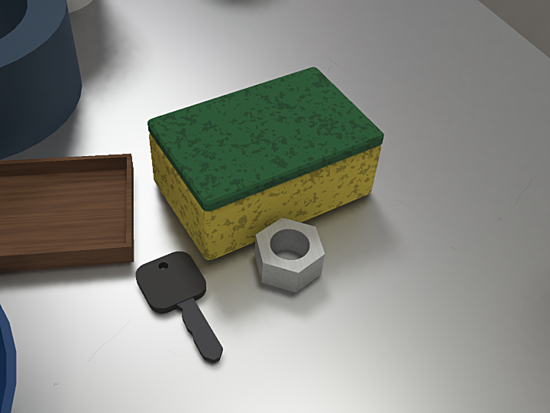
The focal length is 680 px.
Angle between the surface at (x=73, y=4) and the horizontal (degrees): 82°
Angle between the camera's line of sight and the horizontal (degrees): 47°
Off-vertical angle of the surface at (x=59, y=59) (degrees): 0°
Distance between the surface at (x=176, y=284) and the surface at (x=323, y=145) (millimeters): 83 mm
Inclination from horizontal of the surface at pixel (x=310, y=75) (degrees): 0°
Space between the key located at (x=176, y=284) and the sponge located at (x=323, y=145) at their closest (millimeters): 5 mm
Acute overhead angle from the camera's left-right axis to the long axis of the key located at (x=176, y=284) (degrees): 60°
